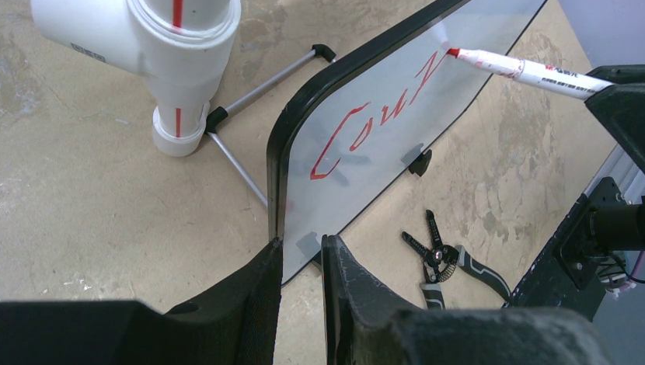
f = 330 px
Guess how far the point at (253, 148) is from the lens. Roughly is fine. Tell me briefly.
The point at (253, 148) sits about 30 cm away.
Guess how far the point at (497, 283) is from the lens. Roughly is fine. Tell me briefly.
The point at (497, 283) sits about 38 cm away.
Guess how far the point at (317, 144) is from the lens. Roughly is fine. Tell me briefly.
The point at (317, 144) sits about 11 cm away.
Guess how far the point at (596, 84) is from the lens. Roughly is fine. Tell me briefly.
The point at (596, 84) sits about 14 cm away.
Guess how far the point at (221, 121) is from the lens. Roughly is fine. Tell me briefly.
The point at (221, 121) sits about 29 cm away.
